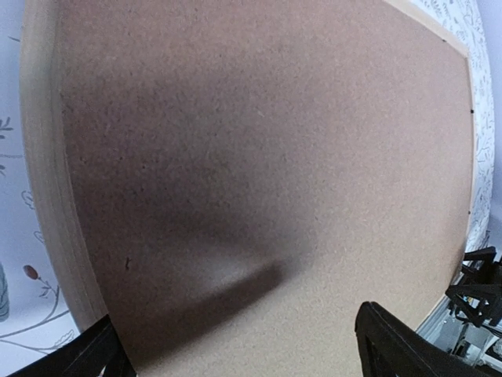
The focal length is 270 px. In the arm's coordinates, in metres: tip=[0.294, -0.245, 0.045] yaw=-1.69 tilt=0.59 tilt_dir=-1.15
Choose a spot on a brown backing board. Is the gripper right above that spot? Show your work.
Brown backing board: at (271, 166)
Spot straight below the gripper: (215, 284)
Error right in the image ≈ 0.033 m
Error up in the image ≈ 0.054 m
Image right, in the arm's axes = (cos(yaw), sin(yaw)) = (cos(-1.69), sin(-1.69)) = (-0.119, -0.993)
Image up, in the arm's axes = (-sin(yaw), cos(yaw)) = (0.993, -0.119)
Move = error right × image right + error up × image up = 0.033 × (-0.119, -0.993) + 0.054 × (0.993, -0.119) = (0.050, -0.039) m
New position = tip + move = (0.294, -0.245) + (0.050, -0.039) = (0.344, -0.284) m
Distance to move = √(0.050² + (-0.039)²) = 0.063 m
Lined up (within 0.02 m)? 0.063 ≥ 0.02, so no
